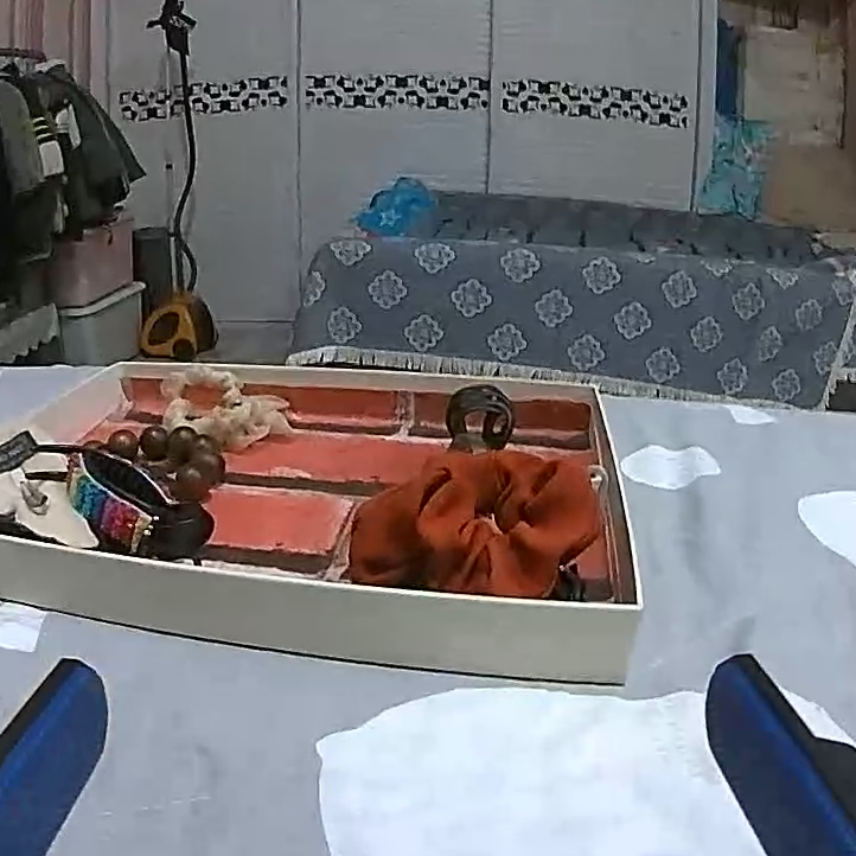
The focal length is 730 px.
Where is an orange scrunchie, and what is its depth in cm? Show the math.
Location: (489, 522)
Endpoints: (358, 510), (599, 531)
Apparent span = √((599 - 358)² + (531 - 510)²) = 242 px
Actual span ≈ 9.6 cm
Depth = focal length · actual span / apparent span = 730 · 9.6 / 242 = 29.0 cm
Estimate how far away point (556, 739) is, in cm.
22.6
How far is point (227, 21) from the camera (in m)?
3.13
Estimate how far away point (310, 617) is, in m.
0.26
